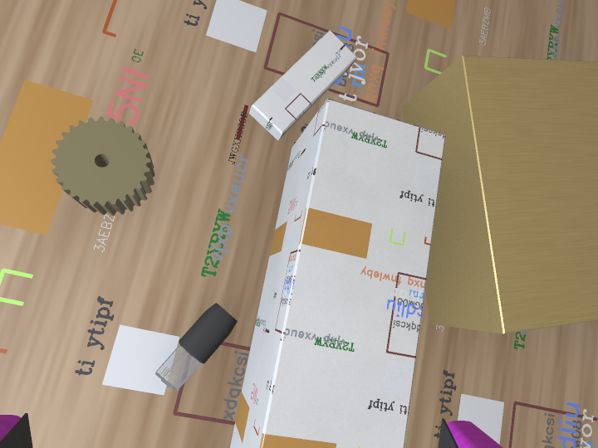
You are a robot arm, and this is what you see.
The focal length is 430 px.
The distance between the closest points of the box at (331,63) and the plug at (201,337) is 8.4 centimeters.
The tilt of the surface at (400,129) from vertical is 90 degrees.
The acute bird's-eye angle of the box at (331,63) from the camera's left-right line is 49 degrees.
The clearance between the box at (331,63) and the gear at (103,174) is 5.2 centimeters.
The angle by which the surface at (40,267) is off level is 0 degrees.
